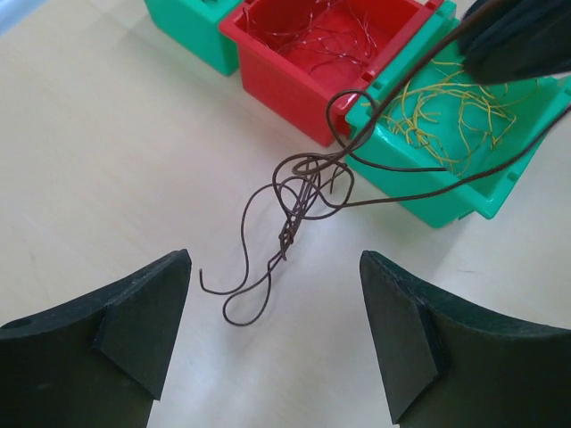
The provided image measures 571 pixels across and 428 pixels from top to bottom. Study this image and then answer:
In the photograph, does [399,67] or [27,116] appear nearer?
[399,67]

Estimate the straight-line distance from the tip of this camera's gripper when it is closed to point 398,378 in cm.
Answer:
6.9

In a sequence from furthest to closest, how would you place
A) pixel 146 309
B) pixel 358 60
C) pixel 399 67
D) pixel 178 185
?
pixel 358 60, pixel 178 185, pixel 399 67, pixel 146 309

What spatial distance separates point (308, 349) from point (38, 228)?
23.6 centimetres

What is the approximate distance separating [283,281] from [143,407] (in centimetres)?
18.1

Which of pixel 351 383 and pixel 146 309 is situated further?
pixel 351 383

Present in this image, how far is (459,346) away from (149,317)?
85 mm

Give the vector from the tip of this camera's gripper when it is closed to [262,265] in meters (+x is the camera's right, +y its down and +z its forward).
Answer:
(-0.014, 0.021, 0.132)

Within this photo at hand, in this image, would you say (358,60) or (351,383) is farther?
(358,60)

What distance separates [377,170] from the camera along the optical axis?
0.928ft

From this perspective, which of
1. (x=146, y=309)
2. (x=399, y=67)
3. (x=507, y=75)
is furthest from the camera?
(x=399, y=67)

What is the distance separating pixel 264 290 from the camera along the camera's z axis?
0.276m

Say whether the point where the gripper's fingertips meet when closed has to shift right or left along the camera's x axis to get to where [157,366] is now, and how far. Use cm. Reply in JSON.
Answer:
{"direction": "left", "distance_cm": 3.7}

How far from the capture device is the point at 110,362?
0.083 meters

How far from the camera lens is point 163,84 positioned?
1.061 ft

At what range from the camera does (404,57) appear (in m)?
0.261

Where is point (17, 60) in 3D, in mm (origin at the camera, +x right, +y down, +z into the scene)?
(-252, -148, 322)

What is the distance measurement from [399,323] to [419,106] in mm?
283

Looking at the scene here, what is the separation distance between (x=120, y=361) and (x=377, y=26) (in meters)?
0.376

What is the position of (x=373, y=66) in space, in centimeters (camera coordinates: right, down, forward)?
(6.3, -11.2, 25.5)

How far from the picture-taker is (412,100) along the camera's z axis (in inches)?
13.06

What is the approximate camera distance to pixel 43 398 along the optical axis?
0.207ft

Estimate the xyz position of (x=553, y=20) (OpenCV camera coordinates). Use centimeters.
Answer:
(4.6, -3.4, 6.0)

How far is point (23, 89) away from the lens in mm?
314

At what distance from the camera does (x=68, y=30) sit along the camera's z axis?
0.334 metres

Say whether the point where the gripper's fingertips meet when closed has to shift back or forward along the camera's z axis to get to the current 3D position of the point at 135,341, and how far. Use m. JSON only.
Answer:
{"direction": "back", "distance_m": 0.053}

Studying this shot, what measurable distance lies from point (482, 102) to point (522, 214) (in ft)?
0.369
